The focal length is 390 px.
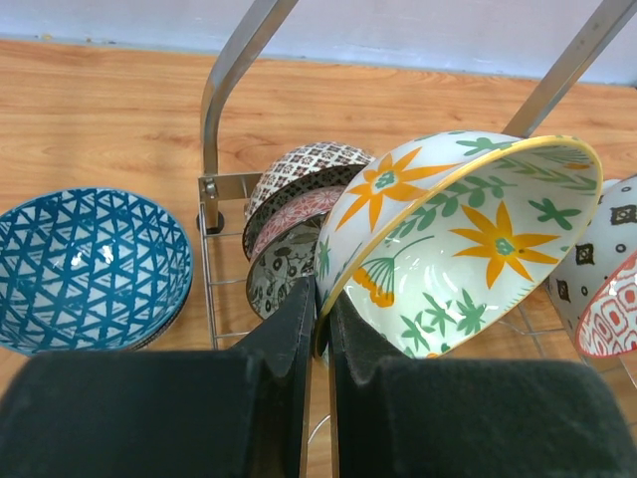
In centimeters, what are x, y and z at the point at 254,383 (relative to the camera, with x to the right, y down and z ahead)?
(-0.6, 1.2, 3.4)

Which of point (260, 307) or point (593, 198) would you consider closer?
point (593, 198)

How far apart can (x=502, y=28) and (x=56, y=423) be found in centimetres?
65.6

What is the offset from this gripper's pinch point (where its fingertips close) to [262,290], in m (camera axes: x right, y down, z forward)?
(-0.036, 0.010, 0.080)

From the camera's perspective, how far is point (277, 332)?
0.093 meters

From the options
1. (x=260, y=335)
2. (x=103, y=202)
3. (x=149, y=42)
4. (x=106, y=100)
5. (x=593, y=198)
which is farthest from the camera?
(x=149, y=42)

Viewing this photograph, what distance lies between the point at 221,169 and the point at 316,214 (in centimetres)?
20.7

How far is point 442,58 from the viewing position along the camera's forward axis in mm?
561

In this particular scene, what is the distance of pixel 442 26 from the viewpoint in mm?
517

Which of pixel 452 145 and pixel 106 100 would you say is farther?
pixel 106 100

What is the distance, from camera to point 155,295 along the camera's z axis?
10.46 inches

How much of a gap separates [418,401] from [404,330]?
15.7 cm

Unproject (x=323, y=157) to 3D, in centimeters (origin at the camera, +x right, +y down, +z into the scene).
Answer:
(0.0, -4.8, 22.1)

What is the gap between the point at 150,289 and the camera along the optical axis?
27.0cm

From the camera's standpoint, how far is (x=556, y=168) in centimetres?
13.9

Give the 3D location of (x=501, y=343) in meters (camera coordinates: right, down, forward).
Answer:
(0.160, 0.091, 0.350)

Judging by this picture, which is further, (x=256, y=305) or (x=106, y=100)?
(x=106, y=100)

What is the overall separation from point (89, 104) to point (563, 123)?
23.77 inches

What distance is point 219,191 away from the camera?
28.9cm

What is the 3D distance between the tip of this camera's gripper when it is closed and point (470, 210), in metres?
0.078

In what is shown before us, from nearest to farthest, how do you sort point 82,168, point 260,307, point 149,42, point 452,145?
point 452,145, point 260,307, point 82,168, point 149,42

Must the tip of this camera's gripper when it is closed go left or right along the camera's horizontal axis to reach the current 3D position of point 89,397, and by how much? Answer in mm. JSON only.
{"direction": "left", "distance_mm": 19}

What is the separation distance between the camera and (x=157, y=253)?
0.274 meters

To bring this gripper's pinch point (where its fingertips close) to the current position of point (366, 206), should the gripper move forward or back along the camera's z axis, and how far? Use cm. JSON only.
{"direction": "back", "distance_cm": 3.5}

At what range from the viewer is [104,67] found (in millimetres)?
405

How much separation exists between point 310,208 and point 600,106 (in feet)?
2.056

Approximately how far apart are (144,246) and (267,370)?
269 millimetres
